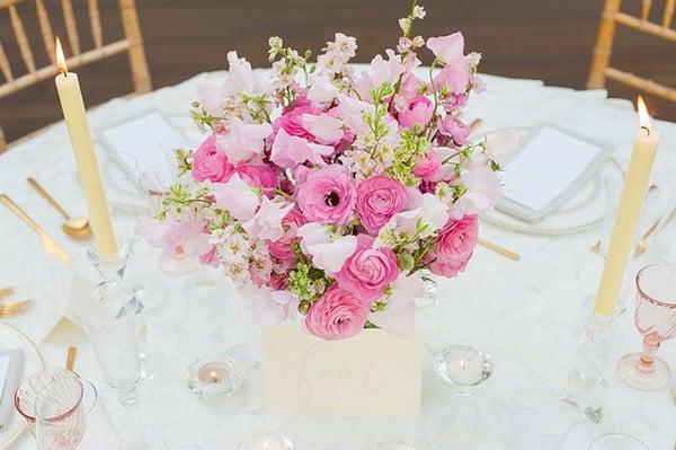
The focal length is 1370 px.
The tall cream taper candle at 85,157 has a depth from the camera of 5.1 feet.
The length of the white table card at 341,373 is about 0.6 feet.
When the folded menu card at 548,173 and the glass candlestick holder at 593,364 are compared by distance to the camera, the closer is the glass candlestick holder.
